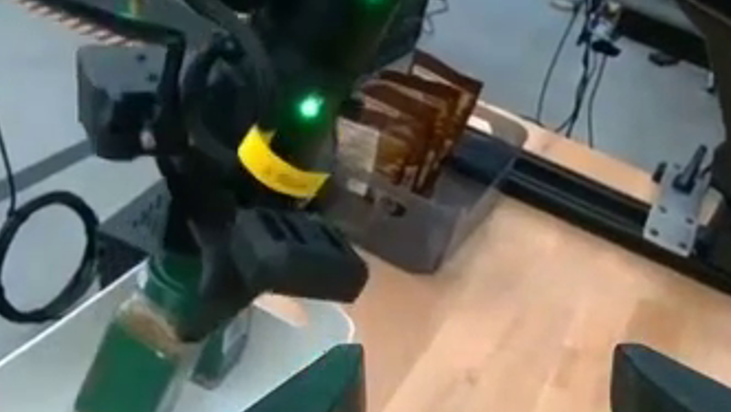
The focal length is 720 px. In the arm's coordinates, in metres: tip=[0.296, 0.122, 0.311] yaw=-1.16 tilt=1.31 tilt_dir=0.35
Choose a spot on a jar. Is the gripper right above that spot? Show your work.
Jar: pixel (133, 364)
Going straight down, the gripper lands: below the image
Gap right in the image ≈ -0.118 m
Gap up in the image ≈ 0.198 m
Image right, in the arm's axes = (cos(yaw), sin(yaw)) = (cos(-1.16), sin(-1.16)) = (0.399, -0.917)
Image up, in the arm's axes = (-sin(yaw), cos(yaw)) = (0.917, 0.399)
Move = gap right × image right + gap up × image up = -0.118 × (0.399, -0.917) + 0.198 × (0.917, 0.399) = (0.134, 0.187) m
New position = tip + move = (0.296, 0.122) + (0.134, 0.187) = (0.430, 0.309) m
Distance to move = √(0.134² + 0.187²) = 0.230 m
Lined up (within 0.02 m)? 0.230 ≥ 0.02, so no
